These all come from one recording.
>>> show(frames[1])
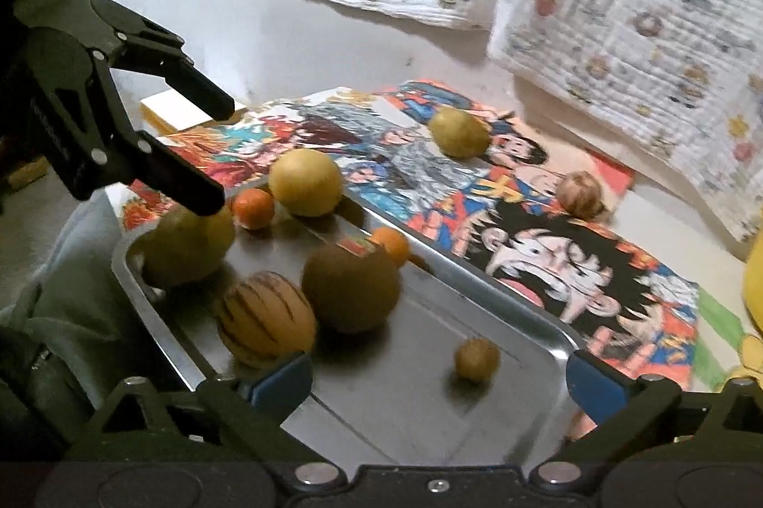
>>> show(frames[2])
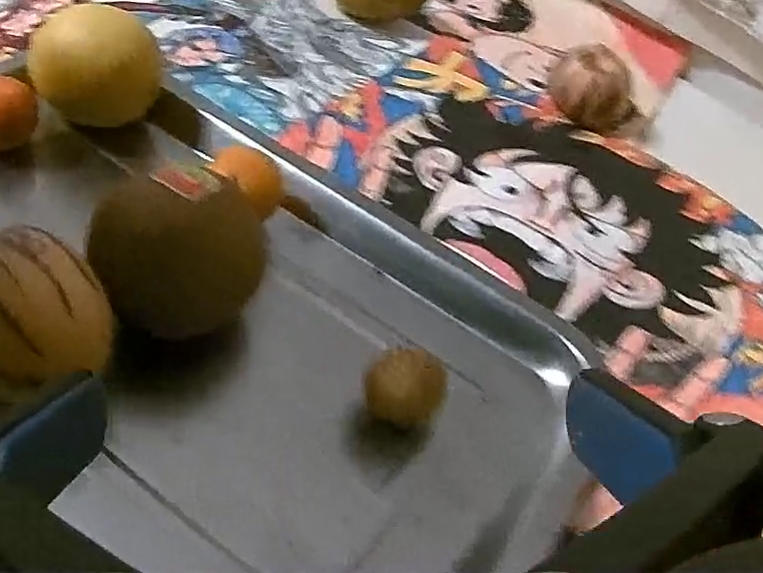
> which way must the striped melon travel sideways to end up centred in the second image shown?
right
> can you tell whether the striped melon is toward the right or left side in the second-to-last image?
left
